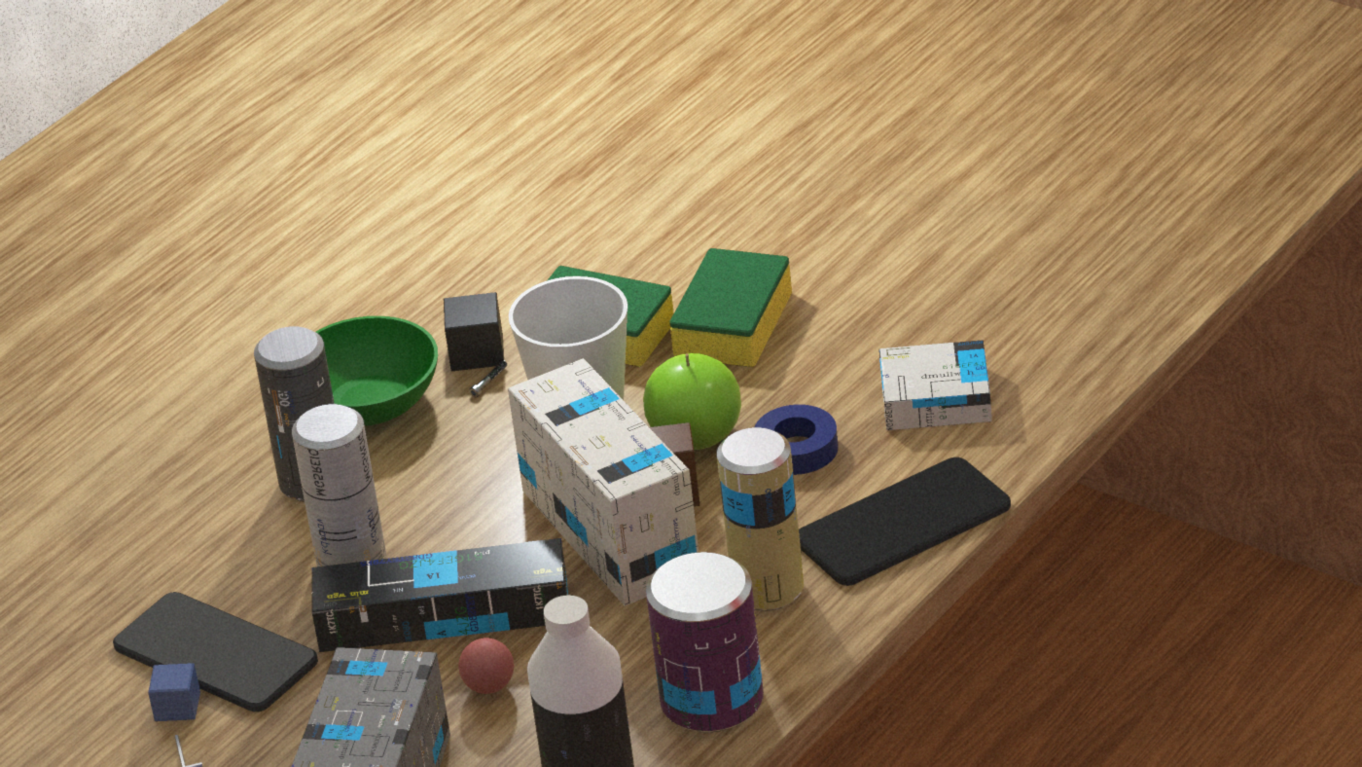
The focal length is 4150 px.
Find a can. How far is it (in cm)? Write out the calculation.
Location: (338, 486)
Opposite edges: (323, 405), (352, 562)
Size in the image = √((352 − 323)² + (562 − 405)²) = 160 px
Physical size ≈ 12.2 cm
Depth = focal length × physical size / size in the image = 4150 × 12.2 / 160 = 316.4 cm
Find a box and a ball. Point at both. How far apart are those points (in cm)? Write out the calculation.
Box: pixel (935, 384), depth ≈ 318.9 cm
Ball: pixel (485, 666), depth ≈ 296.3 cm
Difference across the image ≈ 39.0 cm
Depth difference = 318.9 − 296.3 = 22.6 cm
Straight-line distance = √(difference across the image² + depth difference²) = √(39.0² + 22.6²) = 45.1 cm
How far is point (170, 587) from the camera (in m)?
3.12
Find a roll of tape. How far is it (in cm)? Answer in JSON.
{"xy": [807, 427], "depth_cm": 318.9}
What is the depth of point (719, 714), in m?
2.92
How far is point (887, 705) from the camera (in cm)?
392.3
